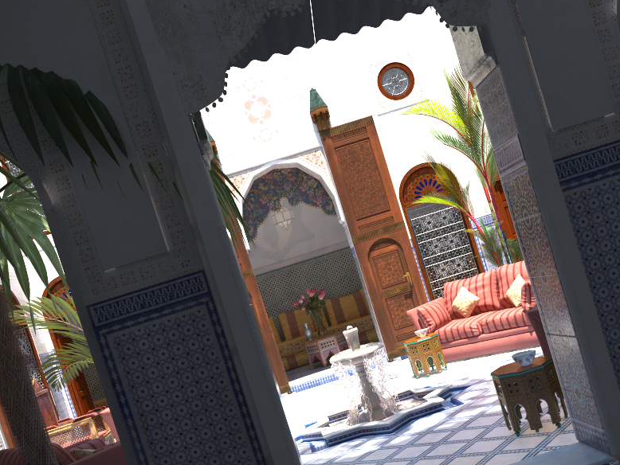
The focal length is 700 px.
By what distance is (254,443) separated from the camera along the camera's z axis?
2639 millimetres

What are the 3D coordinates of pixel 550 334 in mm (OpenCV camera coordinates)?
(938, 399, 2711)

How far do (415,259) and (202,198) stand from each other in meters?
5.21

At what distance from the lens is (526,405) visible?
3.30m

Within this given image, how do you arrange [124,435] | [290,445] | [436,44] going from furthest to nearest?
[436,44], [124,435], [290,445]

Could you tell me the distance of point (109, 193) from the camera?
2.70 meters

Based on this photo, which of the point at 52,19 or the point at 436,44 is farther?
the point at 436,44

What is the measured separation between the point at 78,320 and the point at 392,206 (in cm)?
336

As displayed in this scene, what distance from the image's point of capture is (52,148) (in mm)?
2711

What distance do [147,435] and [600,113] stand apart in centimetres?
216

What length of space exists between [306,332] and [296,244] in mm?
1773

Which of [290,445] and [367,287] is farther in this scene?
[367,287]

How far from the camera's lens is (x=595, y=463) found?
243cm

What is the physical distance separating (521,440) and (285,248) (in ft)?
21.7

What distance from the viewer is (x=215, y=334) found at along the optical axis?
105 inches

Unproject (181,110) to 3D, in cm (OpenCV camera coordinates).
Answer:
(-44, -41, 246)

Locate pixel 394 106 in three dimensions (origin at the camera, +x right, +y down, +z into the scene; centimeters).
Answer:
(88, -129, 757)

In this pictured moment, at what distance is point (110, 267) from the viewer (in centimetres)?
267

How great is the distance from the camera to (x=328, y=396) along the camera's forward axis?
6.37 metres

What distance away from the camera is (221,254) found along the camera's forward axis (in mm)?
2423

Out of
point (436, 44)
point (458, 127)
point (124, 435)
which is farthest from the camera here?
point (436, 44)

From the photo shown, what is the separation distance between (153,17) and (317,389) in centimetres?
505

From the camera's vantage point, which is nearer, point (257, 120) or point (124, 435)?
point (124, 435)
